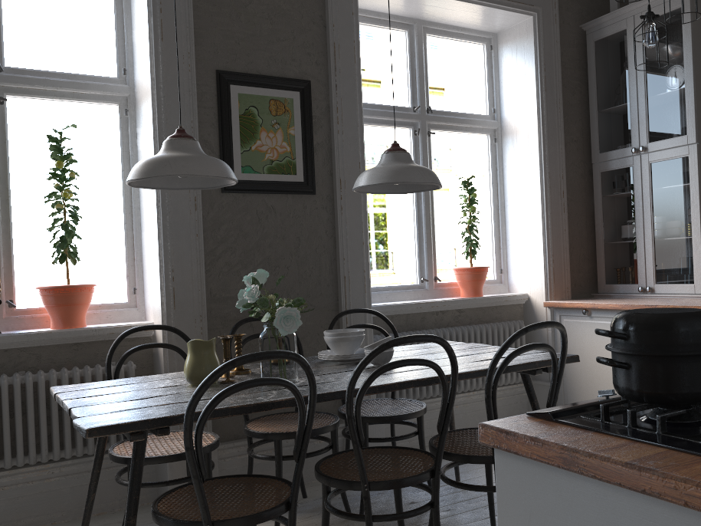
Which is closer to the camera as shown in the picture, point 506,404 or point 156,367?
point 156,367

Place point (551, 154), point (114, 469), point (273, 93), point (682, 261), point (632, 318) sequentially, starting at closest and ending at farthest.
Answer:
point (632, 318), point (114, 469), point (273, 93), point (682, 261), point (551, 154)

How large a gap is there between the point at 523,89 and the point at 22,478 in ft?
12.3

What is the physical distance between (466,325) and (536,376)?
0.67 meters

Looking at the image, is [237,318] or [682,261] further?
[682,261]

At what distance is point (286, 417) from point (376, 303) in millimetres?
1242

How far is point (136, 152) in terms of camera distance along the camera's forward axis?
11.9ft

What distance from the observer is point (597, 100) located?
4.61 meters

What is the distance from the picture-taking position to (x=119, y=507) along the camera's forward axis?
11.0 ft

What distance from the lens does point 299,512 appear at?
3.18 meters

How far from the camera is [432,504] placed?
7.36ft

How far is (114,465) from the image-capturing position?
3.36m

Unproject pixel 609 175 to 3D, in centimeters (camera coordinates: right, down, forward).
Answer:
(176, -59, 454)

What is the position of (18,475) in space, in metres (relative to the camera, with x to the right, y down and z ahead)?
(-1.50, 0.96, 3.15)

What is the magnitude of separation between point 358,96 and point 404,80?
5.16m

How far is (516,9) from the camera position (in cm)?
443

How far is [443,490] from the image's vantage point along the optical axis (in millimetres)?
3361

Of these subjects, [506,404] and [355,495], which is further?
[506,404]

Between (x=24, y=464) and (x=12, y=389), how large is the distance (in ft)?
1.15

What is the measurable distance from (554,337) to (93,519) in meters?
2.90

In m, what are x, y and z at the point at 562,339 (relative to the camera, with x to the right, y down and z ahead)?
(0.77, 0.28, 2.43)

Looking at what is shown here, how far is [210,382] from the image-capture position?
179 cm

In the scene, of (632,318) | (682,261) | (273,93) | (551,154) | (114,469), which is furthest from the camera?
(551,154)
